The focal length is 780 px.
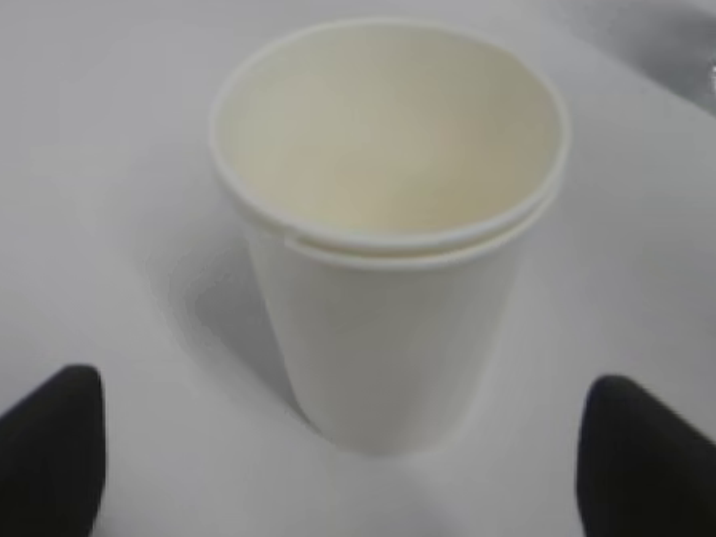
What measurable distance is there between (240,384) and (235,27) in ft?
0.62

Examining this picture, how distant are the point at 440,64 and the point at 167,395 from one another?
111 millimetres

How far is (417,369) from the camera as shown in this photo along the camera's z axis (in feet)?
0.56

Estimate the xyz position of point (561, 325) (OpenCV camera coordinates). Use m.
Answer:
(0.057, 0.016, 0.225)

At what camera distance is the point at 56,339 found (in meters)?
0.22

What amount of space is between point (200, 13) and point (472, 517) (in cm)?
25.6

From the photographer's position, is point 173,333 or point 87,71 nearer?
point 173,333

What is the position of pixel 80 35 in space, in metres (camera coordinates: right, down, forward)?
(-0.122, -0.102, 0.337)

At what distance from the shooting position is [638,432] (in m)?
0.10

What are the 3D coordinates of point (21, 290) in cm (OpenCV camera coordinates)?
(-10.1, 0.6, 23.7)

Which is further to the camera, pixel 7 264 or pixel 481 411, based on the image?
pixel 7 264

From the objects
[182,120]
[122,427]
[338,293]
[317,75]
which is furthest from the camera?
[182,120]

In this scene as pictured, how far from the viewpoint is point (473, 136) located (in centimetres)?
18.3

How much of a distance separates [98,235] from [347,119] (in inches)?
4.32

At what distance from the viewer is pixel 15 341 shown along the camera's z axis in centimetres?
22.4

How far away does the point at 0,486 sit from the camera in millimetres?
81

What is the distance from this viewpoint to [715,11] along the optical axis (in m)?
0.34

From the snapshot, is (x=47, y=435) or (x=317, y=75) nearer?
(x=47, y=435)

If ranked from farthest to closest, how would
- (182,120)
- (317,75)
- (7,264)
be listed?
(182,120) > (7,264) > (317,75)

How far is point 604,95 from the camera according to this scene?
0.986 ft

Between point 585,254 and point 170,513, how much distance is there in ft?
0.46

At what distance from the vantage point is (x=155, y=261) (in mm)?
244

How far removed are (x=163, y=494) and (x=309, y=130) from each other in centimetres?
9.3
